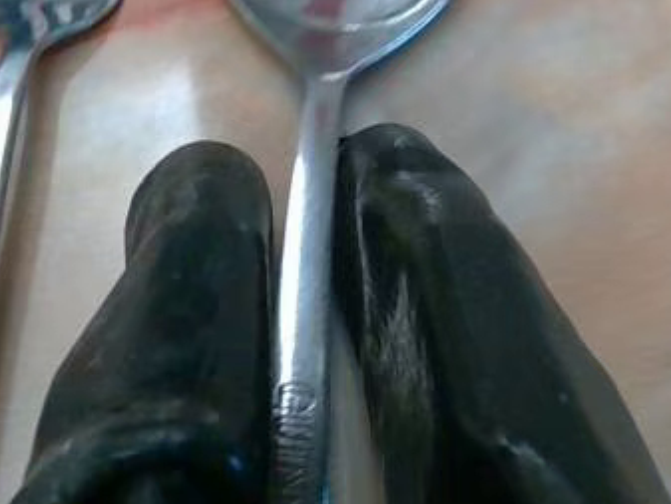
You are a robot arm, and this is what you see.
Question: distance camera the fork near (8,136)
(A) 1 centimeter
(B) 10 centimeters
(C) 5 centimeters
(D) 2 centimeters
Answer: B

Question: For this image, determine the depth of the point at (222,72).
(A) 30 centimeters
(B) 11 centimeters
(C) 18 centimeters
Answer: B

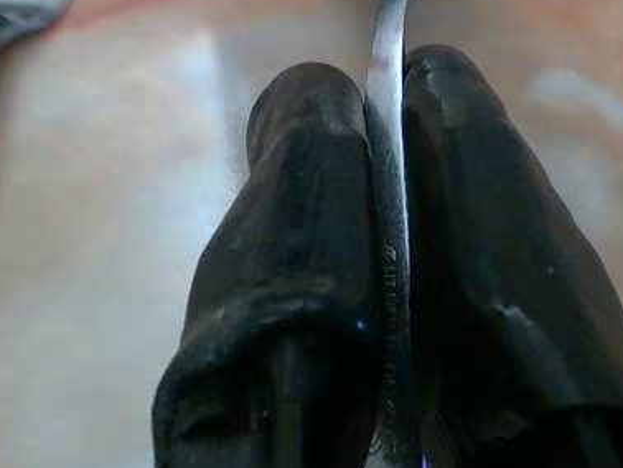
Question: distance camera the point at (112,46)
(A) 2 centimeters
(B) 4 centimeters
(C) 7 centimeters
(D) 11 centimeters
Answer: D

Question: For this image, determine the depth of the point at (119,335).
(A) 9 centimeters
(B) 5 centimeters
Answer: A

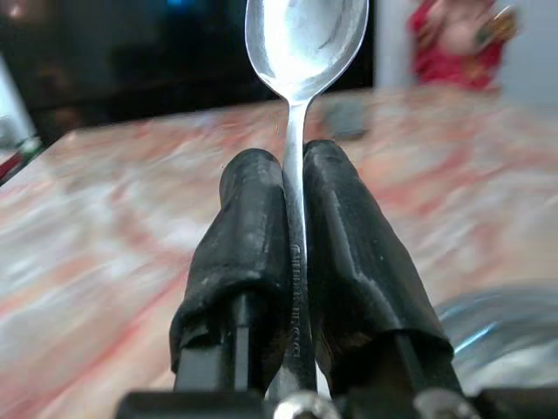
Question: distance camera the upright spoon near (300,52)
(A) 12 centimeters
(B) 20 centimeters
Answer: A

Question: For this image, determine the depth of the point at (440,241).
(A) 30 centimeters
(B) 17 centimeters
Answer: A

